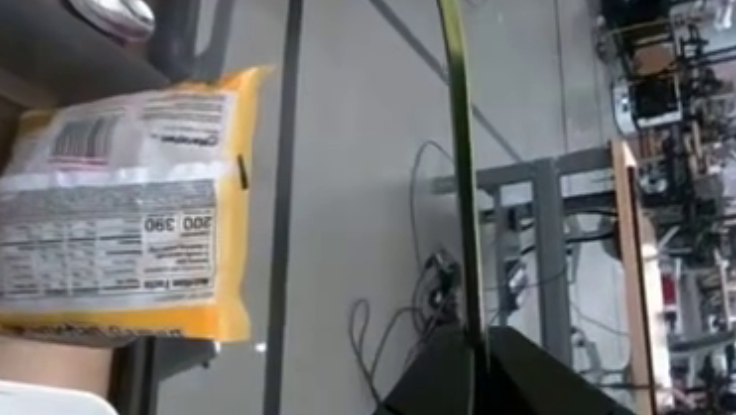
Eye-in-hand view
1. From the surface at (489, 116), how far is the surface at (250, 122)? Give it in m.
Approx. 3.218 metres
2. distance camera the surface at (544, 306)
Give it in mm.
Approx. 2354 millimetres
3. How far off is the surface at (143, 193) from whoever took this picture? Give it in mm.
Approx. 281 millimetres
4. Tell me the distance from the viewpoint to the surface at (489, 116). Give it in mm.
Approx. 3405 millimetres
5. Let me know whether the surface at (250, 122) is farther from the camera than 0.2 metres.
Yes
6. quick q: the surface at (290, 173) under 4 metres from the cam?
Yes
